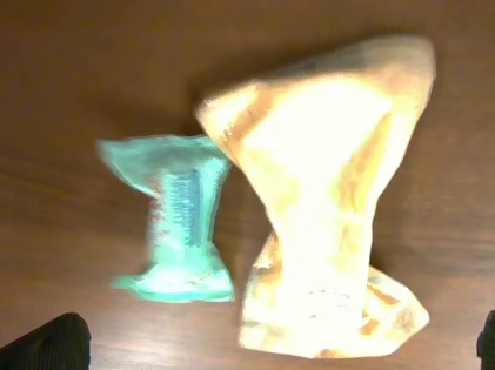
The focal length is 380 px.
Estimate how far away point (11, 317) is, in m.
0.33
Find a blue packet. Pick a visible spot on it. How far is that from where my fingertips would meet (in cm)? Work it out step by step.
Where the fingertips would meet: pixel (295, 334), depth ≈ 9.5 cm
Blue packet: pixel (173, 167), depth ≈ 24.2 cm
Ahead = object depth - fingertip depth = 24.2 - 9.5 = 14.7 cm
Right of the fingertips ≈ -7.9 cm
Down from the fingertips ≈ -5.4 cm
Total distance = √(ahead² + right² + down²) = √(14.7² + (-7.9)² + (-5.4)²) = 17.5 cm
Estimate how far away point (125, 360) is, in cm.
32.3
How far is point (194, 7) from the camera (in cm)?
26.3
